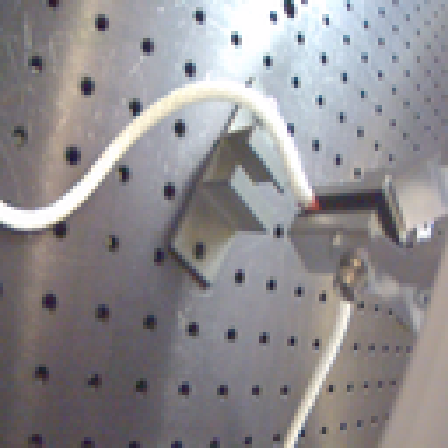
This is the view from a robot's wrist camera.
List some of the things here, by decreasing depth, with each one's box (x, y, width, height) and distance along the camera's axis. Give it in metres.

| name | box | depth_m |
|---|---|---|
| gray metal bracket | [172, 108, 115, 179] | 0.176 |
| white cable | [0, 80, 315, 151] | 0.129 |

